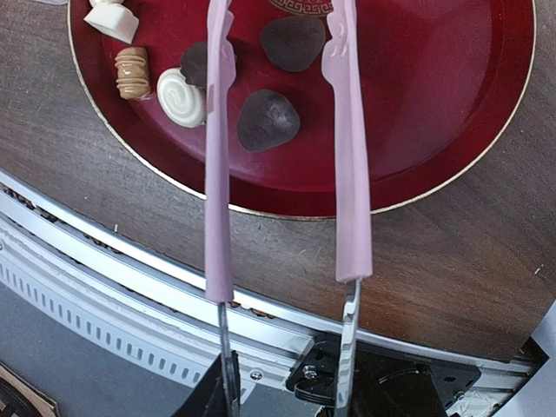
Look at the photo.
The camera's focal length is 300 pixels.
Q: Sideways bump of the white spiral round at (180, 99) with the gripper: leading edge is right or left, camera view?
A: Left
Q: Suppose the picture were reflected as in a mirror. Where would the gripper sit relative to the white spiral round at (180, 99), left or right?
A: Left
